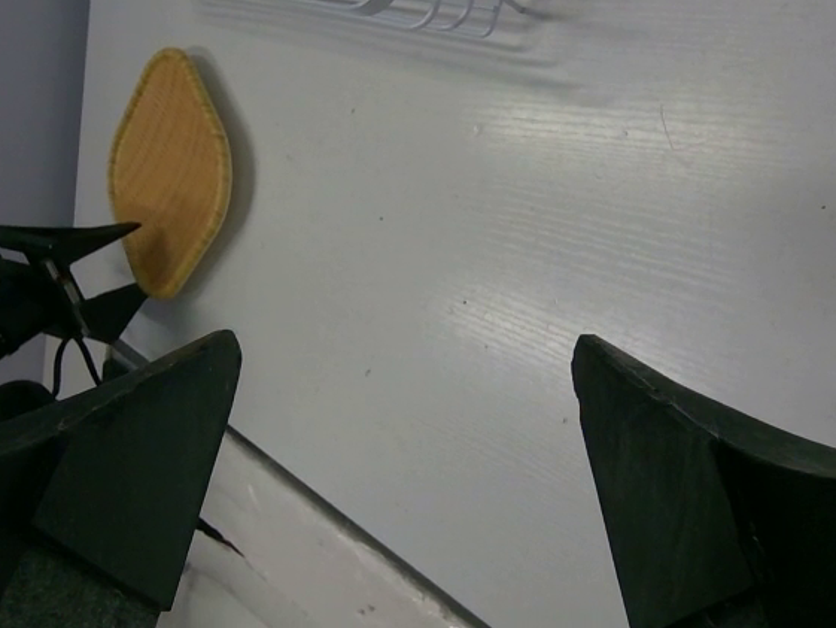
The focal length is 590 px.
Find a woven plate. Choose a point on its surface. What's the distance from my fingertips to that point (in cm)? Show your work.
Where the fingertips would meet: at (403, 344), depth ~ 14.9 cm
Woven plate: at (169, 169), depth ~ 54.6 cm
Forward = object depth - fingertip depth = 54.6 - 14.9 = 39.7 cm
Right of the fingertips ~ -23.4 cm
Down from the fingertips ~ -11.4 cm
Straight-line distance = sqrt(forward**2 + right**2 + down**2) = sqrt(39.7**2 + (-23.4)**2 + (-11.4)**2) = 47.5 cm
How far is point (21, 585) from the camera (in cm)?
7.2
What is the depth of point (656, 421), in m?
0.09
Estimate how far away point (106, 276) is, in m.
0.68
